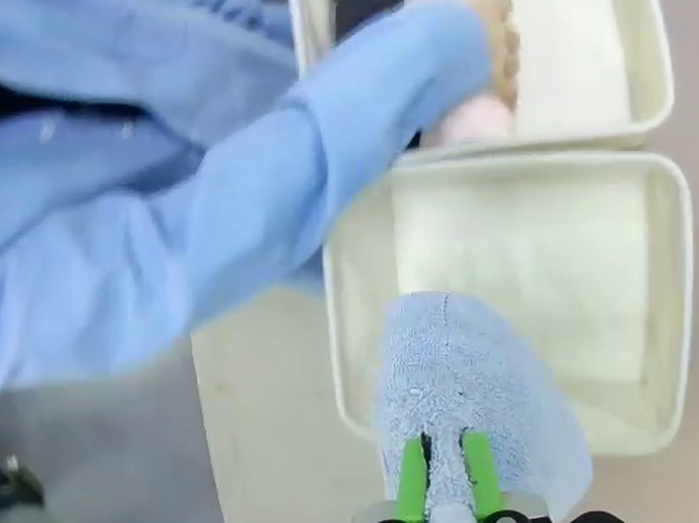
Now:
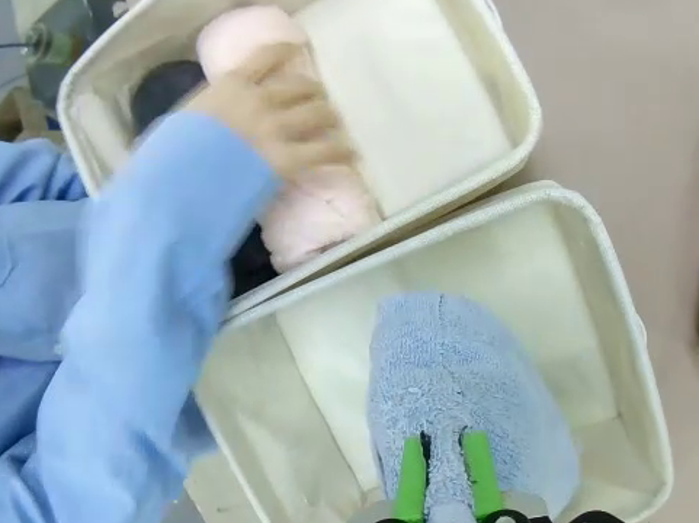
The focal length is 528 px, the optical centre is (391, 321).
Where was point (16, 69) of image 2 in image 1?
out of view
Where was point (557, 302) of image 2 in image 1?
[624, 266]
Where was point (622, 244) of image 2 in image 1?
hidden
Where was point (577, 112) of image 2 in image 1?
[690, 125]
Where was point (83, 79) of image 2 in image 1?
out of view
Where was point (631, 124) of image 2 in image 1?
out of view
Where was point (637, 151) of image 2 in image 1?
out of view
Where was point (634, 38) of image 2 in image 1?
out of view
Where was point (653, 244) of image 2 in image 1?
out of view
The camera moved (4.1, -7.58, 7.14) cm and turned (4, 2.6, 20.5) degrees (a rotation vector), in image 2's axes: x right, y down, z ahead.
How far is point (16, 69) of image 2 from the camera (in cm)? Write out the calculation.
Match in image 1: out of view, so can't triangulate
Depth by eye ~ 134.4 cm
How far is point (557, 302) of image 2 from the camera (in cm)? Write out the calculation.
Match in image 1: (624, 266)
Lens distortion: too large to triangulate
Depth by eye ~ 41.1 cm
